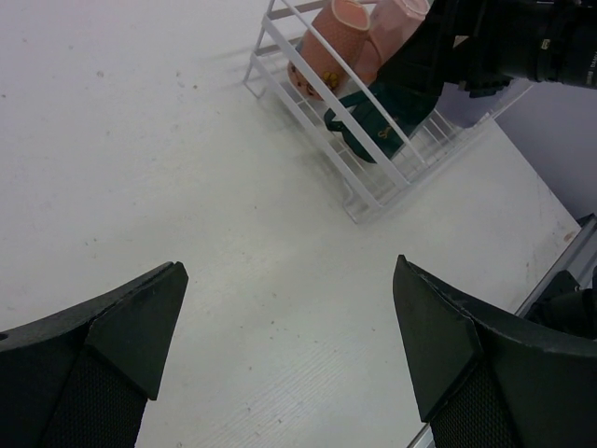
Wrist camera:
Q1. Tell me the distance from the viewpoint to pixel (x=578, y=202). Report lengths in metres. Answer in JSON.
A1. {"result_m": 0.718}

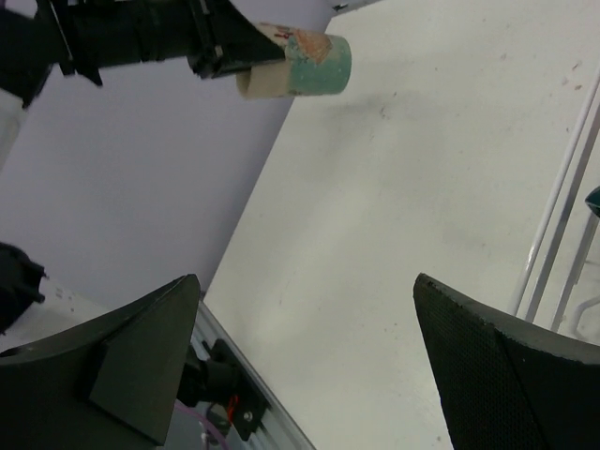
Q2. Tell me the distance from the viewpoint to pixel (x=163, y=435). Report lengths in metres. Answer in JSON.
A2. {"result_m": 0.113}

